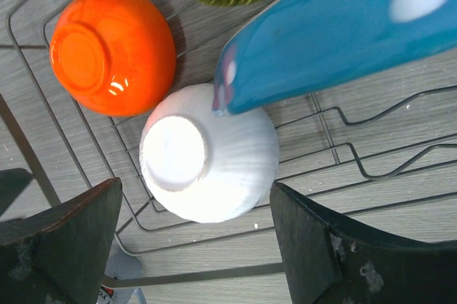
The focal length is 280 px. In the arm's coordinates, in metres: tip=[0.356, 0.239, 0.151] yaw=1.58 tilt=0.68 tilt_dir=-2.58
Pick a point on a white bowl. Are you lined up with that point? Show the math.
White bowl: pixel (208, 155)
Spot straight below the gripper: (219, 164)
Offset right in the image ≈ -0.007 m
Offset up in the image ≈ 0.006 m
Image right, in the arm's axes = (cos(yaw), sin(yaw)) = (cos(1.58), sin(1.58)) = (-0.009, 1.000)
Image up, in the arm's axes = (-sin(yaw), cos(yaw)) = (-1.000, -0.009)
Move = offset right · image right + offset up · image up = -0.007 · (-0.009, 1.000) + 0.006 · (-1.000, -0.009) = (-0.006, -0.007) m
New position = tip + move = (0.356, 0.239) + (-0.006, -0.007) = (0.350, 0.232) m
Length of the move = √((-0.006)² + (-0.007)²) = 0.009 m
Lined up (within 0.02 m)? 0.009 < 0.02, so yes
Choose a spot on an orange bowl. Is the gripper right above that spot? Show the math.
Orange bowl: pixel (112, 46)
Spot straight below the gripper: (219, 164)
Offset right in the image ≈ -0.088 m
Offset up in the image ≈ 0.074 m
Image right, in the arm's axes = (cos(yaw), sin(yaw)) = (cos(1.58), sin(1.58)) = (-0.009, 1.000)
Image up, in the arm's axes = (-sin(yaw), cos(yaw)) = (-1.000, -0.009)
Move = offset right · image right + offset up · image up = -0.088 · (-0.009, 1.000) + 0.074 · (-1.000, -0.009) = (-0.073, -0.089) m
New position = tip + move = (0.356, 0.239) + (-0.073, -0.089) = (0.283, 0.150) m
Length of the move = √((-0.073)² + (-0.089)²) = 0.115 m
Lined up (within 0.02 m)? 0.115 ≥ 0.02, so no
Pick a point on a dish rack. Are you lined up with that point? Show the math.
Dish rack: pixel (407, 168)
Spot straight below the gripper: (219, 164)
Offset right in the image ≈ 0.131 m
Offset up in the image ≈ -0.018 m
Image right, in the arm's axes = (cos(yaw), sin(yaw)) = (cos(1.58), sin(1.58)) = (-0.009, 1.000)
Image up, in the arm's axes = (-sin(yaw), cos(yaw)) = (-1.000, -0.009)
Move = offset right · image right + offset up · image up = 0.131 · (-0.009, 1.000) + (-0.018) · (-1.000, -0.009) = (0.017, 0.131) m
New position = tip + move = (0.356, 0.239) + (0.017, 0.131) = (0.373, 0.370) m
Length of the move = √(0.017² + 0.131²) = 0.132 m
Lined up (within 0.02 m)? 0.132 ≥ 0.02, so no
